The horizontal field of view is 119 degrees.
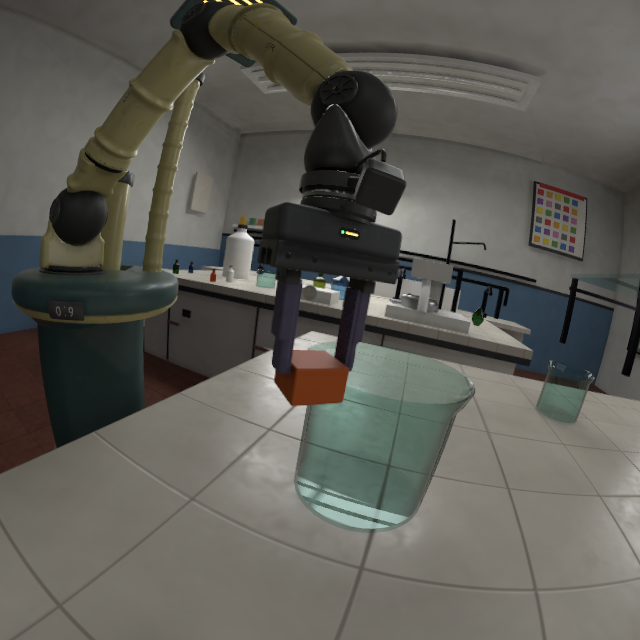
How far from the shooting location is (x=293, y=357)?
265 mm

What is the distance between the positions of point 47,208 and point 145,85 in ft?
13.62

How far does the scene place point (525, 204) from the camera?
4486 mm

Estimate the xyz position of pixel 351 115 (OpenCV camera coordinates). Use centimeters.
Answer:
(2.4, -15.8, 20.0)

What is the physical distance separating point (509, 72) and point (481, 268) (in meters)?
3.33

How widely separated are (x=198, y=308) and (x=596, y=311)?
663.1 cm

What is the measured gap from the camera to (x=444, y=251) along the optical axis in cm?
511.6

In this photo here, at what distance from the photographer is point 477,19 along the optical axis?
168.0 centimetres

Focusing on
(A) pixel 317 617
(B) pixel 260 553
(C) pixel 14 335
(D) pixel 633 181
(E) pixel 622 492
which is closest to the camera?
(A) pixel 317 617

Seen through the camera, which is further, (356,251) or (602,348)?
(602,348)

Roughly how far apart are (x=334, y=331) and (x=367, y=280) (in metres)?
2.06

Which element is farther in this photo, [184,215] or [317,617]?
[184,215]

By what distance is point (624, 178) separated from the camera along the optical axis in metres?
3.18

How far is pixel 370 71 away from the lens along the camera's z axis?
2.83 m

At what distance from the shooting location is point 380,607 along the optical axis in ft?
0.67

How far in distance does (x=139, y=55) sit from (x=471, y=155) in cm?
581.9

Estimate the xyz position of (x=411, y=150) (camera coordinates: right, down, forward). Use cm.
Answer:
(172.8, -320.1, 502.3)

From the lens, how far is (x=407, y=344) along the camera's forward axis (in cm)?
215.1

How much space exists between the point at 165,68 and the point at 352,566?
670 mm

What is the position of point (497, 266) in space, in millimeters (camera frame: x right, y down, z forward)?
(3188, -961, 4834)

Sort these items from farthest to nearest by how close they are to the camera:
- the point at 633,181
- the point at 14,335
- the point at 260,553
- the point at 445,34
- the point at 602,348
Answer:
the point at 602,348 → the point at 633,181 → the point at 14,335 → the point at 445,34 → the point at 260,553

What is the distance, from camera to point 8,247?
2237 millimetres

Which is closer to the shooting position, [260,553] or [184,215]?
[260,553]
